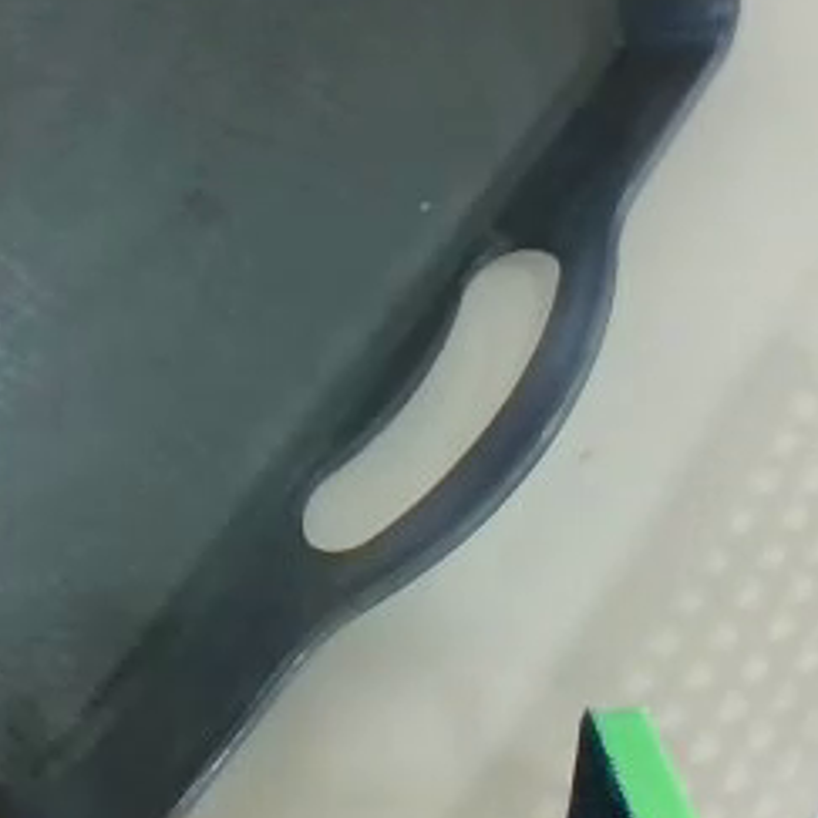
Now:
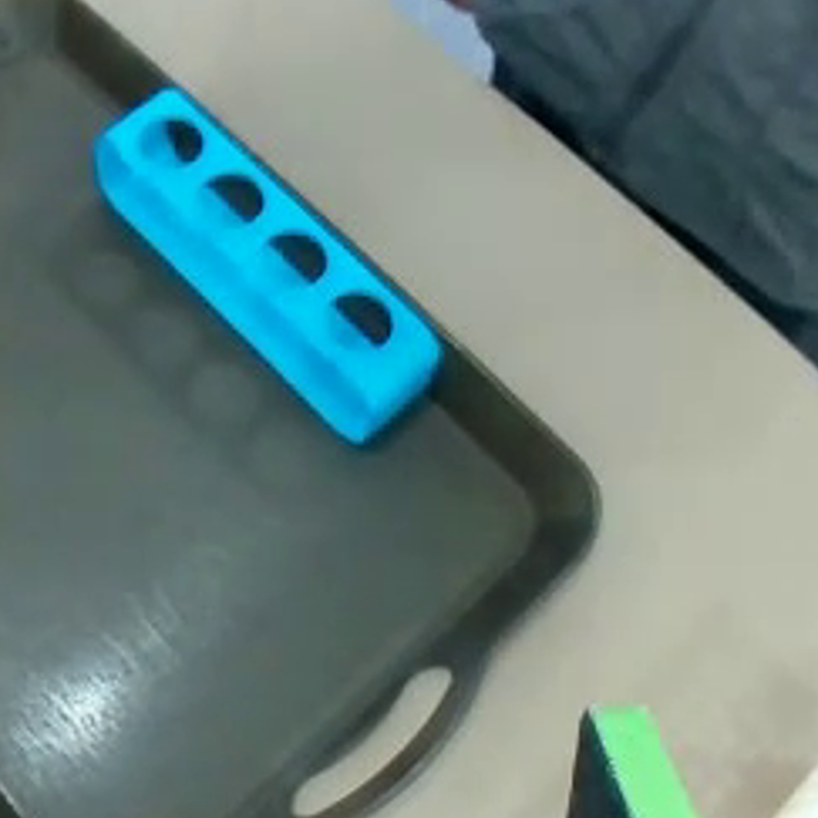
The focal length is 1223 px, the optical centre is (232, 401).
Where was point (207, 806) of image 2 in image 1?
[150, 558]
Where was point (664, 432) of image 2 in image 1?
out of view
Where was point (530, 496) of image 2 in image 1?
out of view
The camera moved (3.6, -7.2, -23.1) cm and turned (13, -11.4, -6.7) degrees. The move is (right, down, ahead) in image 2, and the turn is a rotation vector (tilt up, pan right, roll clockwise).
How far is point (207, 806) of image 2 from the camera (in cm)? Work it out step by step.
Match in image 1: (150, 558)
Lens distortion: too large to triangulate
Estimated depth ≈ 47.7 cm
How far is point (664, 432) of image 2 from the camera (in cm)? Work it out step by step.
Match in image 1: out of view, so can't triangulate
Estimated depth ≈ 53.2 cm
